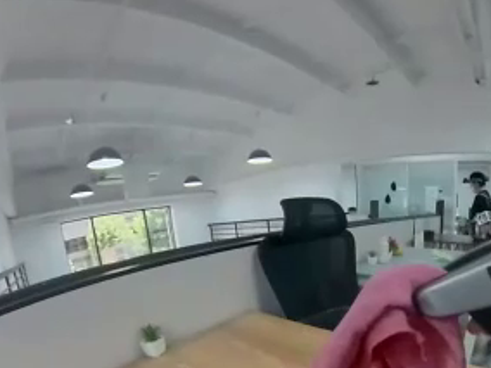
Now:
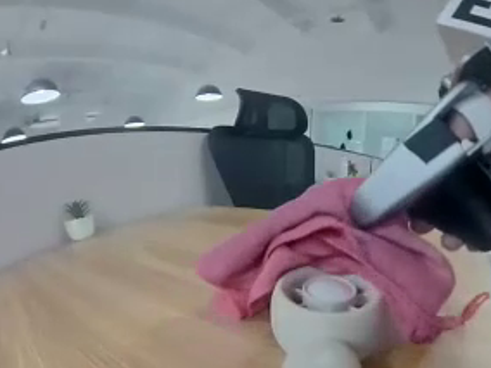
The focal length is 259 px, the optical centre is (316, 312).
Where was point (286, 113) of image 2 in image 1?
[326, 213]
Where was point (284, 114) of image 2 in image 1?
[324, 214]
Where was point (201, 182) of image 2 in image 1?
[254, 291]
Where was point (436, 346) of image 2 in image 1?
out of view
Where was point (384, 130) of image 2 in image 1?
[427, 179]
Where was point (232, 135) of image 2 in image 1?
[279, 245]
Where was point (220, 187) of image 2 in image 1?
[270, 294]
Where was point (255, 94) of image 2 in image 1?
[296, 200]
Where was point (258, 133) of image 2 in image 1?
[302, 237]
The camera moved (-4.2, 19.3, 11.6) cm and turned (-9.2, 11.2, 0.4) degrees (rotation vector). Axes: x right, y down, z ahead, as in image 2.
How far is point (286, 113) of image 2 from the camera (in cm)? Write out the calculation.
In image 1: (326, 213)
Lens distortion: too large to triangulate
Depth by eye ≈ 89.1 cm
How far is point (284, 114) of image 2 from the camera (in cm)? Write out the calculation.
In image 1: (324, 214)
Lens distortion: too large to triangulate
Depth by eye ≈ 89.1 cm
